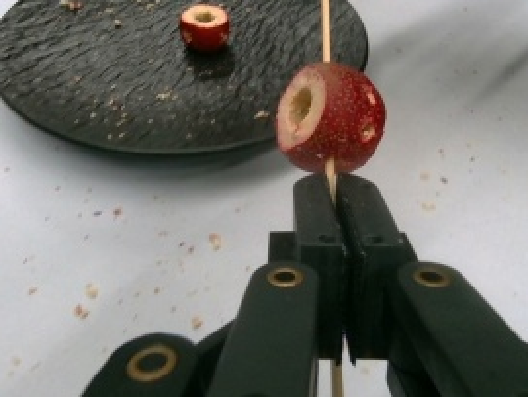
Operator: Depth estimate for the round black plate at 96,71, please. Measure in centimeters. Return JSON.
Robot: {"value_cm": 23.0}
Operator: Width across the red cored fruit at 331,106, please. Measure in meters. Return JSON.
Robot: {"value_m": 0.026}
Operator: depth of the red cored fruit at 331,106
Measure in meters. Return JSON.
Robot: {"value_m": 0.088}
